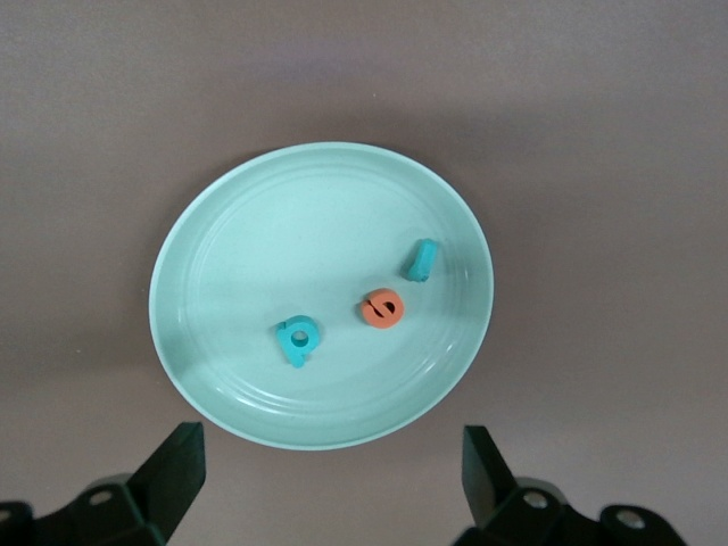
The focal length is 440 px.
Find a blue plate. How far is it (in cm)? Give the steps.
Pixel: (307, 228)
Opposite edges: (150, 295), (491, 295)
Apparent size = 491 - 150 = 341 px
Actual size ≈ 19.5 cm
Depth = focal length × actual size / apparent size = 440 × 19.5 / 341 = 25.2 cm
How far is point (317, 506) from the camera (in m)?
0.347
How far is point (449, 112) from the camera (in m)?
0.248
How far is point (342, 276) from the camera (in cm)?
27.0
